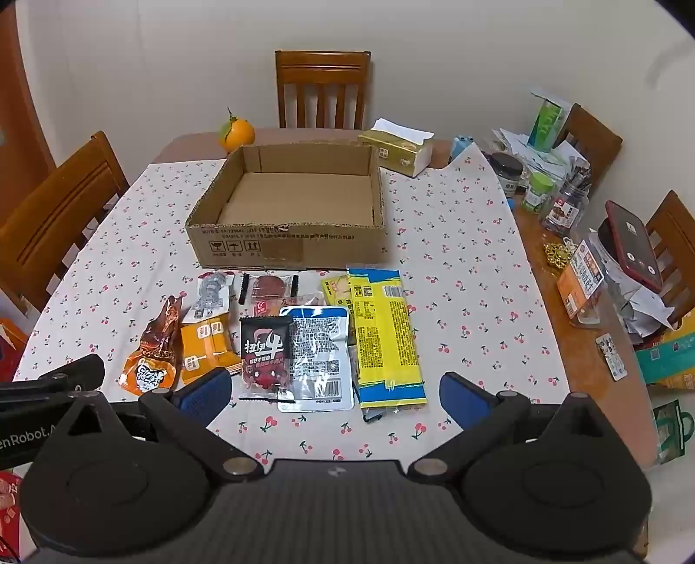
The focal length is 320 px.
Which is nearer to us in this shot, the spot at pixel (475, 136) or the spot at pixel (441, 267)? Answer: The spot at pixel (441, 267).
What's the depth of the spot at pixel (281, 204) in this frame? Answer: 0.509 meters.
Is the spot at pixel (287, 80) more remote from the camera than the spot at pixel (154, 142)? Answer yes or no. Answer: No.
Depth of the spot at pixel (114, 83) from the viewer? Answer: 1.045 meters.
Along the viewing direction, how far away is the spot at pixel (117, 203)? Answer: 0.537 meters.
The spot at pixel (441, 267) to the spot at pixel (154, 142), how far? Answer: 1.624 meters.
